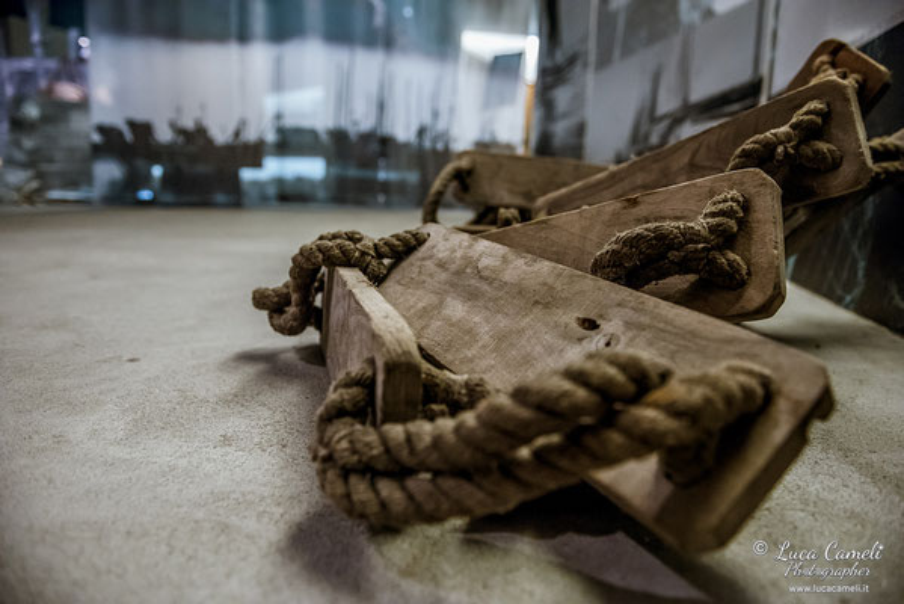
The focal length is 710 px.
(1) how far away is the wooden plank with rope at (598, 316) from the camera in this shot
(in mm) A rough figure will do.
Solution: 478
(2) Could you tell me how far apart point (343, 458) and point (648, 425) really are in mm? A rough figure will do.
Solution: 169
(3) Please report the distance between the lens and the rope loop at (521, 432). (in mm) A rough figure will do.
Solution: 352
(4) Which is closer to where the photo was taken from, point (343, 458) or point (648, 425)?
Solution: point (648, 425)
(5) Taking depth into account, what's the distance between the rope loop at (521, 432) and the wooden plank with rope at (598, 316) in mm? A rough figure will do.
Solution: 152
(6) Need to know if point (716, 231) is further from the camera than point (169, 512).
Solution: Yes.
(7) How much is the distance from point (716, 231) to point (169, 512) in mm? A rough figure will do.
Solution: 429
